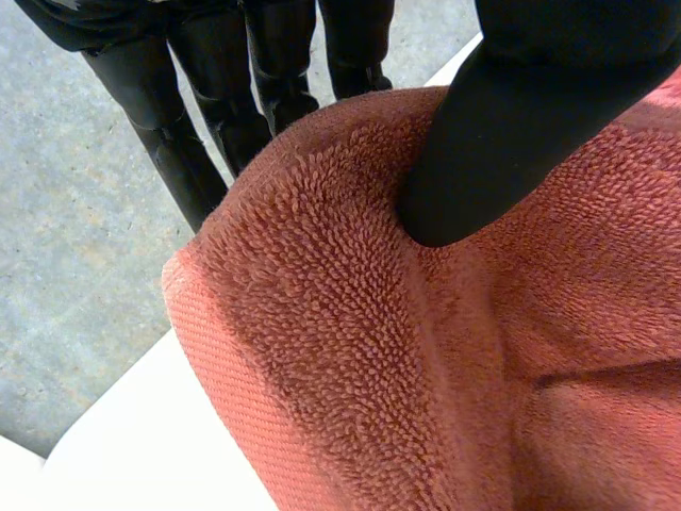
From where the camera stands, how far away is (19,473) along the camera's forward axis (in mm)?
528

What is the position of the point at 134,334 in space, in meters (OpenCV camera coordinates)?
(-0.310, 0.113, 0.622)

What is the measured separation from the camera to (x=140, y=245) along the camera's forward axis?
60.5cm

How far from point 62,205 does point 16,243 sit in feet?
0.238

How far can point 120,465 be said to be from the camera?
418mm

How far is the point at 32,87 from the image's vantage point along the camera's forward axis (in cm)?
51.7

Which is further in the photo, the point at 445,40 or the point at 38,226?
the point at 445,40

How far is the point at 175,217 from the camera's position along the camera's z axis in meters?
0.619

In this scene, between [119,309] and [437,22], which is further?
[437,22]

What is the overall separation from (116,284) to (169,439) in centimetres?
29.3

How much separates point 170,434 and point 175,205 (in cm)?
34.0

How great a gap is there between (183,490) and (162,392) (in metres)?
0.183

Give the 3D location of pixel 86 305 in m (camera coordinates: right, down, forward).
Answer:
(-0.361, 0.065, 0.588)

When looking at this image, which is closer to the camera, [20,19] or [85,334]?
[20,19]

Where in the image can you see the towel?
[426, 373]

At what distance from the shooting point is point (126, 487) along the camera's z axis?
1.245ft

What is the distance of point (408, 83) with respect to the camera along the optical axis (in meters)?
0.751

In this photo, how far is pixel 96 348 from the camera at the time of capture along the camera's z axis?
0.603 meters
